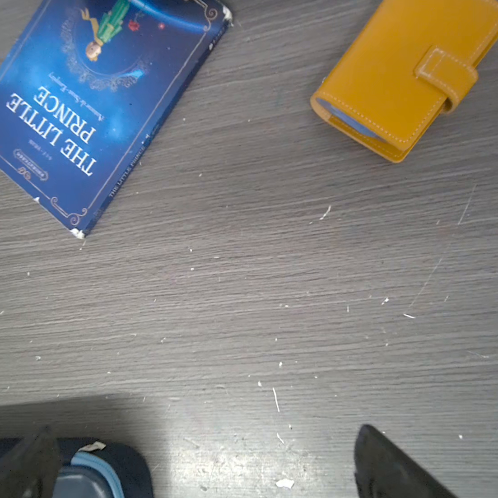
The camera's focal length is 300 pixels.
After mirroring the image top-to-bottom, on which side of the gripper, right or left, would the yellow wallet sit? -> right
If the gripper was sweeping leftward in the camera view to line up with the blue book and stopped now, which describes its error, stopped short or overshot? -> stopped short
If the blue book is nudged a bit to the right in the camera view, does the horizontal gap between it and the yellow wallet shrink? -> yes
